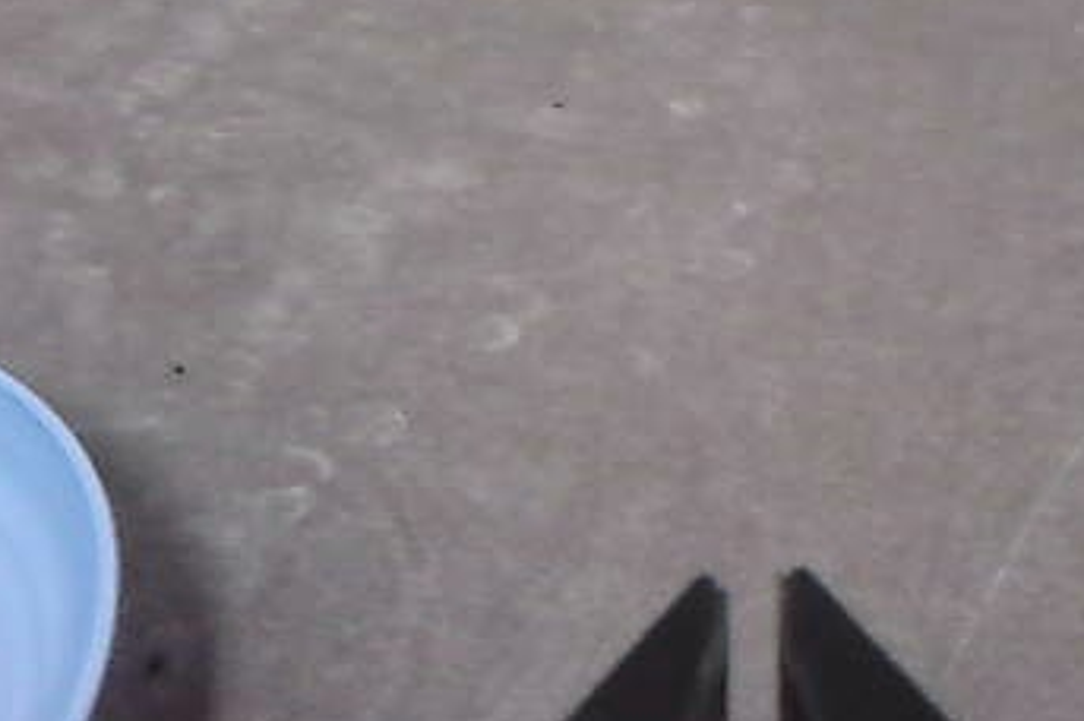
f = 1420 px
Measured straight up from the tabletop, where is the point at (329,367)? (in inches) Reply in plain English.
Measured up from the tabletop, the point at (329,367) is at 0.0 inches.
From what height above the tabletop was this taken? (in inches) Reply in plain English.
The camera is 8.3 inches above the tabletop.
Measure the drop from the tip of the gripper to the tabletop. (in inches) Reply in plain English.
The fingertips are 4.7 inches off the tabletop.
